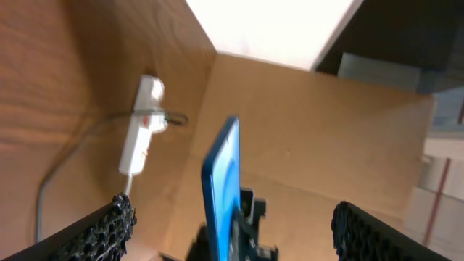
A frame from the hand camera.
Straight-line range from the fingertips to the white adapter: 40.3 centimetres.
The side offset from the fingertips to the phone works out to 0.8 centimetres to the left.
